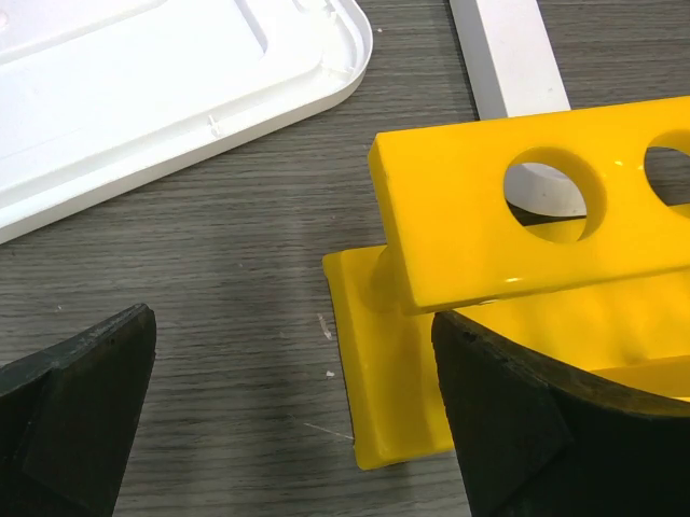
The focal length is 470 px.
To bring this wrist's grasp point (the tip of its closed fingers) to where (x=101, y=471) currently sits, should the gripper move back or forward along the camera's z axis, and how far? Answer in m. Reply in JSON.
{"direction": "back", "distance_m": 0.045}

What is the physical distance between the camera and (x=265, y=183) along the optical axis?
192 mm

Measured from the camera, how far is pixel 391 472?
0.162m

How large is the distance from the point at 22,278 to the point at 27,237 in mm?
17

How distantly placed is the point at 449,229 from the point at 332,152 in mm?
116

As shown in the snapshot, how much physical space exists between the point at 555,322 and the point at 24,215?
198 mm

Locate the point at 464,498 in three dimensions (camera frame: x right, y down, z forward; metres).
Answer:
(0.040, 0.082, 0.163)

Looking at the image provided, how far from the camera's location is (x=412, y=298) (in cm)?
9.1

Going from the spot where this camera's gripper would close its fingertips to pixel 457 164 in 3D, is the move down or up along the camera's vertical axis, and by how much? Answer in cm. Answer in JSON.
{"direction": "up", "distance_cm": 3.8}

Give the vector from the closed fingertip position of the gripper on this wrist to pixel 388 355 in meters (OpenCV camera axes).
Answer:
(0.031, 0.015, 0.013)

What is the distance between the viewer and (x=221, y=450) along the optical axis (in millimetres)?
157

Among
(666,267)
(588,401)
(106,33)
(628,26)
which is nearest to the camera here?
(588,401)

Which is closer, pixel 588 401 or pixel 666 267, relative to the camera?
pixel 588 401

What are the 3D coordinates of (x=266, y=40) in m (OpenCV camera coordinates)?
(-0.035, -0.098, 0.207)

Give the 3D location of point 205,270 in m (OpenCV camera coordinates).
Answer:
(-0.054, 0.005, 0.177)

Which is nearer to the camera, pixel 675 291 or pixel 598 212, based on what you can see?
pixel 598 212

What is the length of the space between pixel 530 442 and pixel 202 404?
0.370 ft

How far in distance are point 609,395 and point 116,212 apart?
0.173m

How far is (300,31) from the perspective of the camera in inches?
8.18

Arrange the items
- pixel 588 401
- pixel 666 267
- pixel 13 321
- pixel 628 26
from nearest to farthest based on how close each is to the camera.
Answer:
1. pixel 588 401
2. pixel 666 267
3. pixel 13 321
4. pixel 628 26

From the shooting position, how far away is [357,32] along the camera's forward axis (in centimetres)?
20.6

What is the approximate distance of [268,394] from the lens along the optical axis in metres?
0.165

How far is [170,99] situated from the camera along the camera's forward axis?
0.194 meters

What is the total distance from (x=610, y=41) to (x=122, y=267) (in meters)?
0.249

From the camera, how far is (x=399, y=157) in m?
0.099

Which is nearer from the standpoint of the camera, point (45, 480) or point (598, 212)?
point (45, 480)

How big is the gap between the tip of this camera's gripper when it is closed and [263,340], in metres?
0.029
